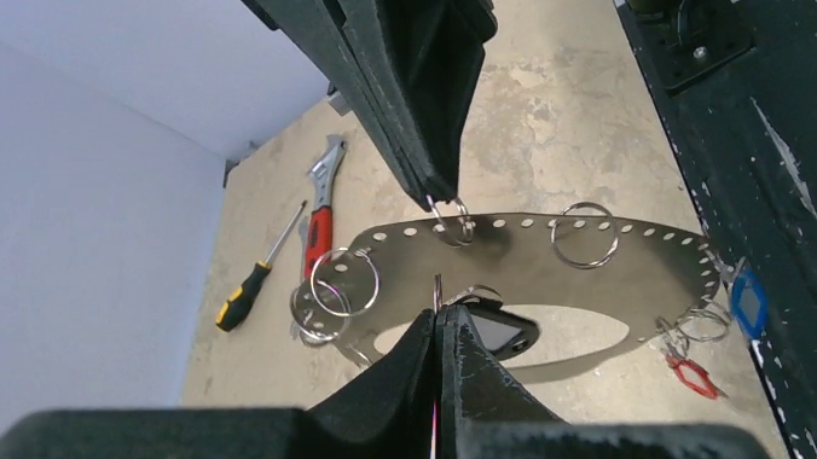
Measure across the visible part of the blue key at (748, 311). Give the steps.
Actual span ≈ 4.4 cm
Edges: (748, 267), (748, 338)
Apparent span = 338 - 267 = 71 px
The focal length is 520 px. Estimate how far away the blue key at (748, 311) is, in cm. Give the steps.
Distance = focal length · actual span / apparent span = 520 · 4.4 / 71 = 32.2 cm
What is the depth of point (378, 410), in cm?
8.2
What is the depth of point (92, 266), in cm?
71.9
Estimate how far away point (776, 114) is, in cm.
34.5
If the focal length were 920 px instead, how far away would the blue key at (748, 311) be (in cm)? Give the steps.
Distance = focal length · actual span / apparent span = 920 · 4.4 / 71 = 57.0 cm
